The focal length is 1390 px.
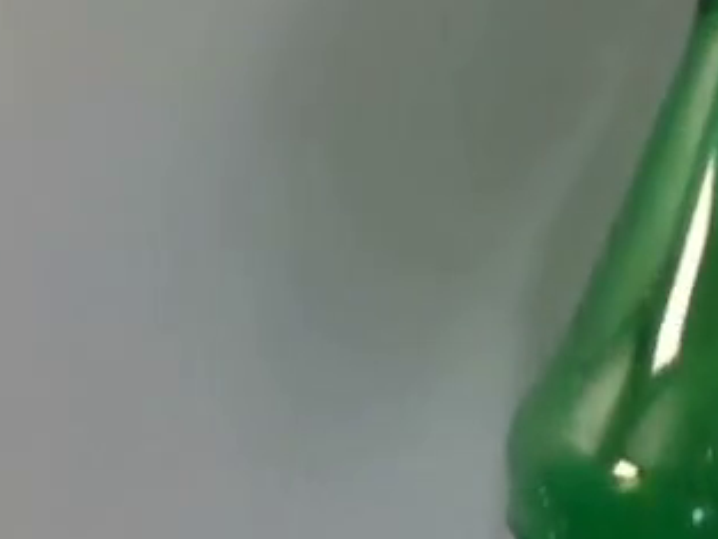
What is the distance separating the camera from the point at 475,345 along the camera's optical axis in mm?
201

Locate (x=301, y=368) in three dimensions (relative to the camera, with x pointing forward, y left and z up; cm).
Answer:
(20.4, 0.8, -1.4)

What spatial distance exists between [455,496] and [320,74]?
0.209 ft

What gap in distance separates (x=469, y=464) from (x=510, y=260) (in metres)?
0.031

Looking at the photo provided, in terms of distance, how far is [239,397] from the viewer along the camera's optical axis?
206mm

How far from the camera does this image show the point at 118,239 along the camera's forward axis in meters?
0.206

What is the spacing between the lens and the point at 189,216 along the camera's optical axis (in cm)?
20.4

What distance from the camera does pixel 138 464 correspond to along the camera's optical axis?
0.685ft

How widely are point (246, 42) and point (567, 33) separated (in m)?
0.045

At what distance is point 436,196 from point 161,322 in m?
0.044

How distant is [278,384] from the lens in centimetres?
20.5

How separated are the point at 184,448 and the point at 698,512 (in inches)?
3.45

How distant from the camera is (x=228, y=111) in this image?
7.94 inches

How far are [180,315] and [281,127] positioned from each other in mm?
31

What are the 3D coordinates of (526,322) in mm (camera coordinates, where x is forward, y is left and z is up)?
(199, -24, -8)

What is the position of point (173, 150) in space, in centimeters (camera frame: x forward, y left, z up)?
(20.3, 2.6, 1.7)

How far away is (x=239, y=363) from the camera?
0.205 metres

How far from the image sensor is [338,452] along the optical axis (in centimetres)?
20.5
